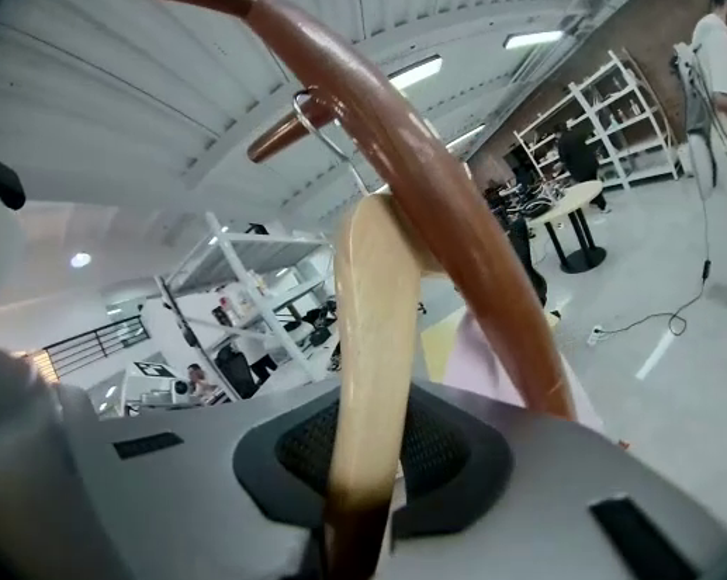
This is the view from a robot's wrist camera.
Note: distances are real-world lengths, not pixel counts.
Q1. How far off is pixel 245,131 from pixel 550,278?
A1. Around 3.34 m.

Q2. Please tell me the depth of pixel 308,183 as seen from the camera.
A2. Around 3.10 m.

Q3. How far away from the viewer does pixel 245,131 sit?
A3. Around 1.31 m.

Q4. What is the true 3D distance from pixel 342,172 to pixel 198,268?
A4. Around 2.71 m.

Q5. What depth does the camera see pixel 198,268 at?
A5. Around 1.09 m.

Q6. What's the camera depth reading for pixel 231,128?
A6. Around 1.30 m.

